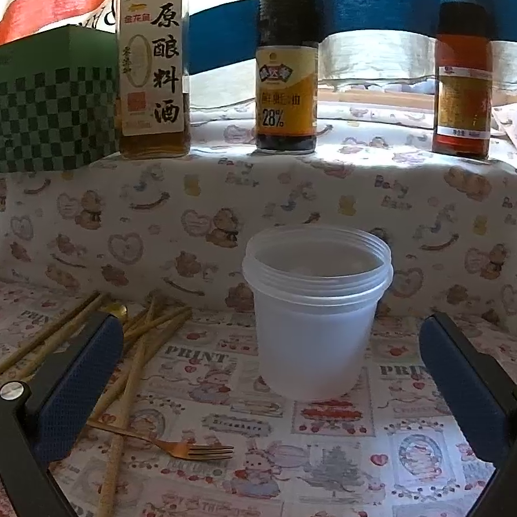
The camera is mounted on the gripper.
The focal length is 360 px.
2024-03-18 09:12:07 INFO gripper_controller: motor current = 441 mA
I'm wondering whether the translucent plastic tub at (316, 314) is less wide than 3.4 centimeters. no
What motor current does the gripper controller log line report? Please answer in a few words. 441 mA
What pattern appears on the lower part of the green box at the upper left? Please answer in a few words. A dark checkered pattern
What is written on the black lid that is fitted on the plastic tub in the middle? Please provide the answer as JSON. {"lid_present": false, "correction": "The plastic tub in the middle has no lid; it is open at the top."}
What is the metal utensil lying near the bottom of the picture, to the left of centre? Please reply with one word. Fork
